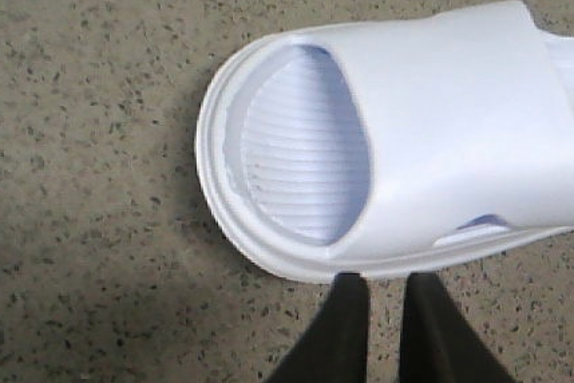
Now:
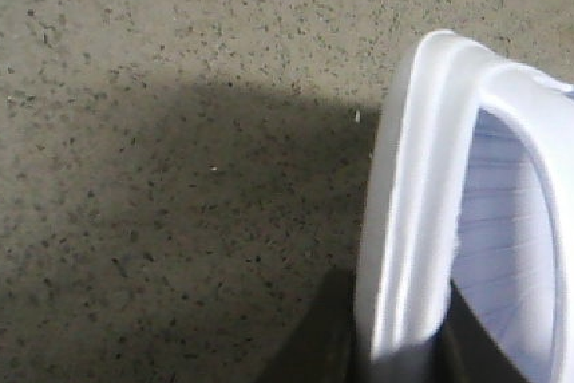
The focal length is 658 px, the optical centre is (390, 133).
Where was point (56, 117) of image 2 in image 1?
[237, 15]
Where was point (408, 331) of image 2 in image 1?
moved
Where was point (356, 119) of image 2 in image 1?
hidden
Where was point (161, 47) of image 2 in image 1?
out of view
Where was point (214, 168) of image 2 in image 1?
hidden
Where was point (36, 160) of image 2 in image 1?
[221, 42]
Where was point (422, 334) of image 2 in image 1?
moved
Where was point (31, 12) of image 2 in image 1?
out of view
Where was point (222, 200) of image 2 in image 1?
hidden
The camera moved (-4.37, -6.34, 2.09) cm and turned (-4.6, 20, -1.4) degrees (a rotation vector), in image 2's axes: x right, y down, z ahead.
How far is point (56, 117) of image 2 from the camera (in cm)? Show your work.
Match in image 1: (237, 15)
Lens distortion: small
Corrected for the turn = (237, 15) rotated by (4.6, -20, 1.4) degrees = (-41, -73)
Parallax in y = -73 - 117 = -190 px
Pixels from centre = -73 - 133 = -206 px
Depth = (focal length × move down - pixels from centre × move ahead) / parallax = (658 × (-6.34) - (-206) × 2.09) / (-190) = (-4171.72 - (-430.54)) / (-190) = -3741.18 / (-190) = 19.7 cm
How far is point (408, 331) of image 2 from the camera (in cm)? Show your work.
Match in image 1: it moved, so can't triangulate
Depth ≈ 9.1 cm
